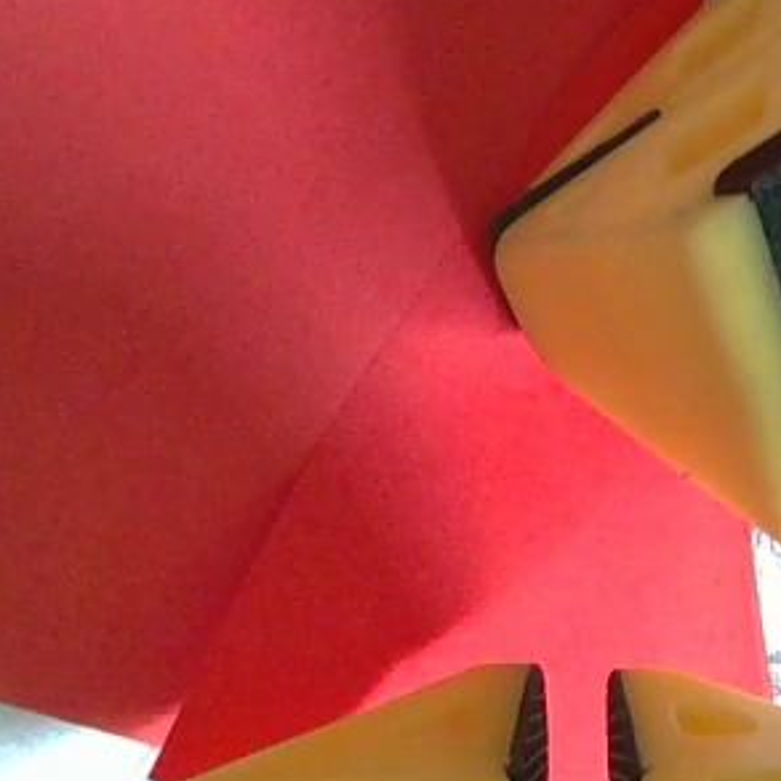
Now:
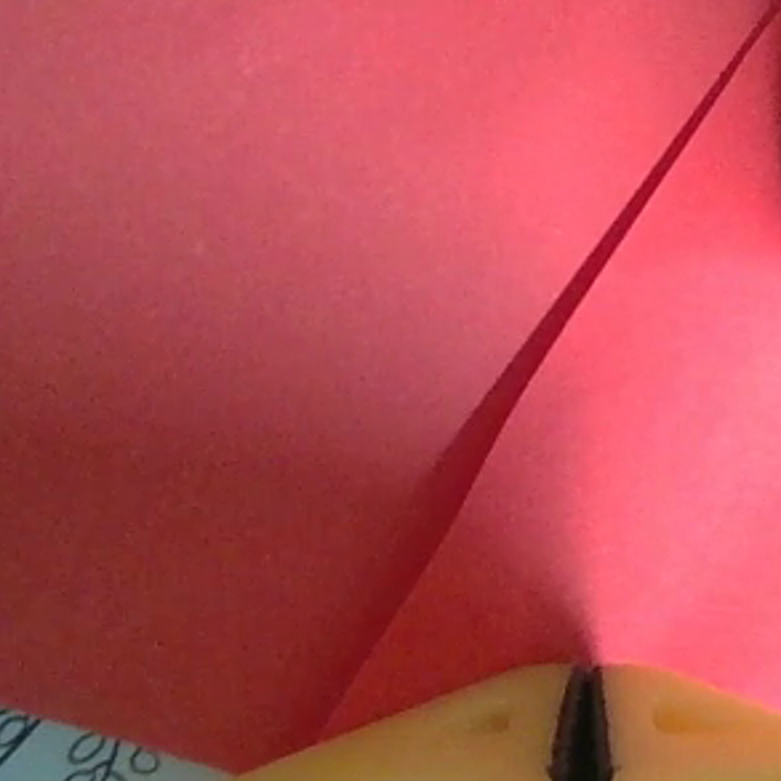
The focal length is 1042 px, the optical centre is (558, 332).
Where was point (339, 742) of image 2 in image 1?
on the gripper
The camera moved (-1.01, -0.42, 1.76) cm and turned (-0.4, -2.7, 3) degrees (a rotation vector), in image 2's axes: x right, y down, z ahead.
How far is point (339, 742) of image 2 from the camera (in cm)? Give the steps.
Match in image 1: it moves with the camera, so can't triangulate
Depth by eye ≈ 7.5 cm
